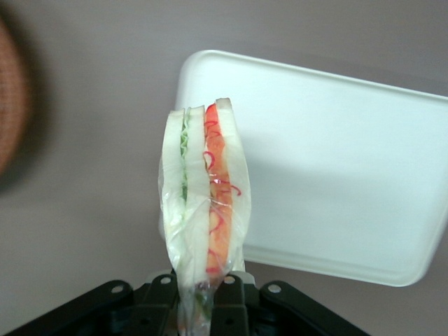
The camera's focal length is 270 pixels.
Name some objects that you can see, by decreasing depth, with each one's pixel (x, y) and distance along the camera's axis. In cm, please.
1. white plastic tray: [348, 176]; 36.2 cm
2. brown wicker basket: [14, 94]; 29.5 cm

